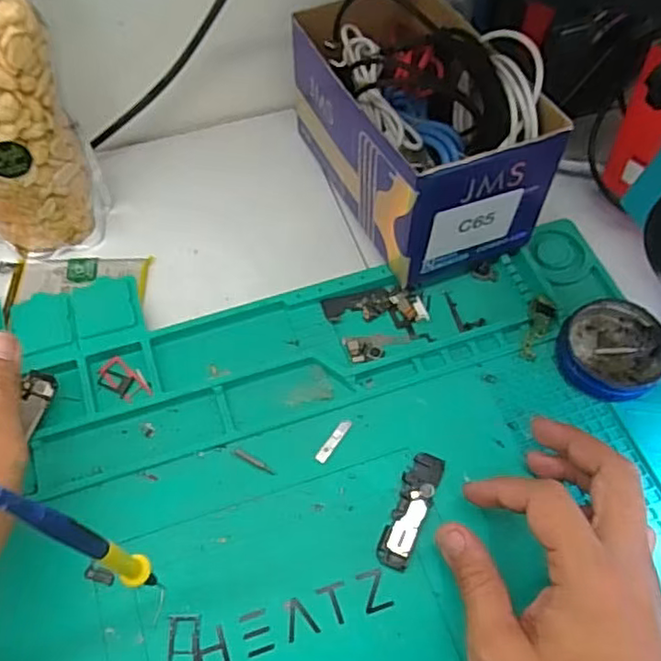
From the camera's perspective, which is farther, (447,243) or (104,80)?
(104,80)

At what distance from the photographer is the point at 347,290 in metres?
0.42

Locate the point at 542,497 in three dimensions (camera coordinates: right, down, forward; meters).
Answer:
(0.100, 0.079, 0.295)

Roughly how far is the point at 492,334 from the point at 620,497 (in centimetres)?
13.6

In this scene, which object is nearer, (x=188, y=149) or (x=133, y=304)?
(x=133, y=304)

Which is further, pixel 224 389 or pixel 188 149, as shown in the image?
pixel 188 149

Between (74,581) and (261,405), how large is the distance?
0.14 m

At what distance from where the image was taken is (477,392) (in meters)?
0.39

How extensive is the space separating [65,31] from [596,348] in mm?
395

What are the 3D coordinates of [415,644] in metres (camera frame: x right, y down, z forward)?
(0.043, 0.161, 0.314)

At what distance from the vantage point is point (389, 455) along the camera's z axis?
36.6 centimetres

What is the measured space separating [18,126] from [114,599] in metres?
0.26

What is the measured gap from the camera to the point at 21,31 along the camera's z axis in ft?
1.05

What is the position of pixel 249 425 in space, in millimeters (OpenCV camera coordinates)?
(-48, 57, 370)

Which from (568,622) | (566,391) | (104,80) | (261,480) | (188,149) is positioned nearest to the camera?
(568,622)

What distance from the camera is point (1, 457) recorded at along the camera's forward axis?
0.870 ft

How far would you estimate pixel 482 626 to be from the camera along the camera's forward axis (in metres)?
0.28

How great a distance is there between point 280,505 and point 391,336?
0.13m

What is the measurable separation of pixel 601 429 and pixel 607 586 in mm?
135

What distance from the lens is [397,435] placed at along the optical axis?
1.223ft

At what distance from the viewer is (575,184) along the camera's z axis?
18.95 inches

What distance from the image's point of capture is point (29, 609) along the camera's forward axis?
1.024 feet

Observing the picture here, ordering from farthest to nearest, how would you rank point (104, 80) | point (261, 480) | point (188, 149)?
point (188, 149)
point (104, 80)
point (261, 480)
